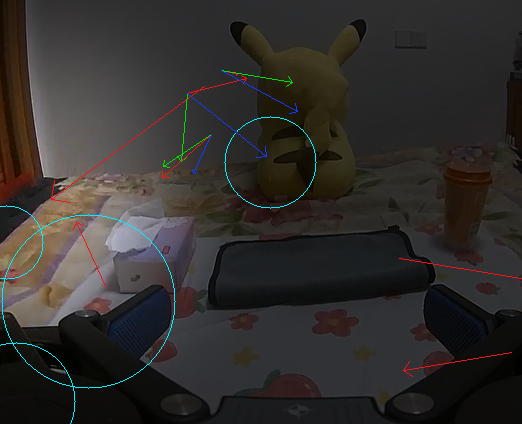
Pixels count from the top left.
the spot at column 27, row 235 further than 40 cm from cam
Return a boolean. true
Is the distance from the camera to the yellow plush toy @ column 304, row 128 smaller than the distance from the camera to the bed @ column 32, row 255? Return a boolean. false
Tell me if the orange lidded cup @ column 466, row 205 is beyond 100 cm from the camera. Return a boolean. false
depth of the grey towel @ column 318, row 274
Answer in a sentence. From the viewpoint of this photo, the grey towel @ column 318, row 274 is 52.1 cm away.
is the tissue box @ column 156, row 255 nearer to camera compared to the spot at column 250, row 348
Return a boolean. false
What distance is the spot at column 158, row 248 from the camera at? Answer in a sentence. The spot at column 158, row 248 appears at a camera distance of 53.1 cm.
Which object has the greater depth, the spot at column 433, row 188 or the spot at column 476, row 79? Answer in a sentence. Seen from the camera, of the spot at column 433, row 188 and the spot at column 476, row 79 the further one is the spot at column 476, row 79.
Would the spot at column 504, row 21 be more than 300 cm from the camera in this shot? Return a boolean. false
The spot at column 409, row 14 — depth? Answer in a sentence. In camera coordinates, the spot at column 409, row 14 has a depth of 166.2 cm.
